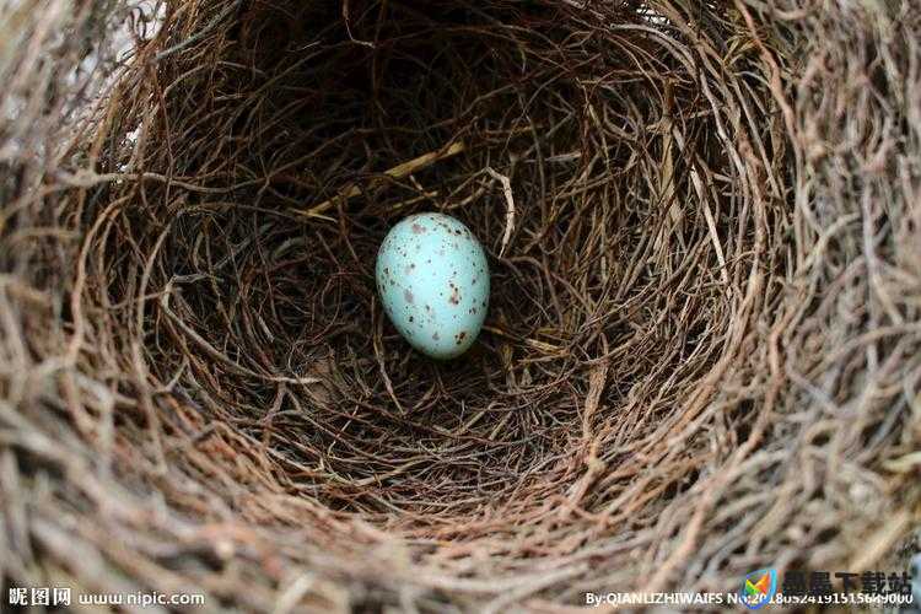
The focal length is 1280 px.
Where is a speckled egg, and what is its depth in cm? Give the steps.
Location: (434, 284)
Edge pixels: (419, 214), (450, 357)
Size in the image = √((450 − 419)² + (357 − 214)²) = 146 px
True size ≈ 2.6 cm
Depth = focal length × true size ÷ size in the image = 1280 × 2.6 ÷ 146 = 22.8 cm
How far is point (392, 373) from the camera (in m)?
0.241
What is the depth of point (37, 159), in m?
0.183
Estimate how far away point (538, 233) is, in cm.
23.9
